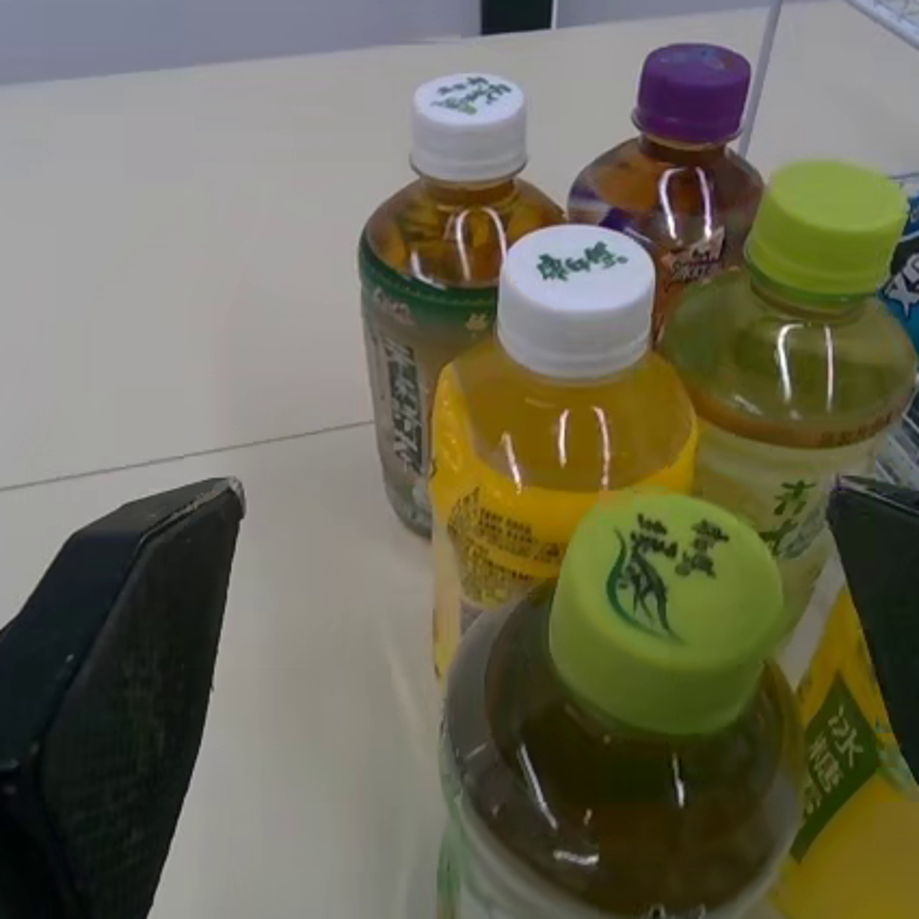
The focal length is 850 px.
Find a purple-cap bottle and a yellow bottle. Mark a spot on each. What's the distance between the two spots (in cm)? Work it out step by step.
Purple-cap bottle: pixel (693, 85), depth: about 22.3 cm
Yellow bottle: pixel (558, 411), depth: about 16.8 cm
Gap across the image: about 9.6 cm
Depth gap = 22.3 - 16.8 = 5.5 cm
Distance = sqrt(gap across the image^2 + depth gap^2) = sqrt(9.6^2 + 5.5^2) = 11.1 cm
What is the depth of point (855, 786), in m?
0.16
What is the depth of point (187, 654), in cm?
8.2
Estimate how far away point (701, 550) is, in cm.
11.3
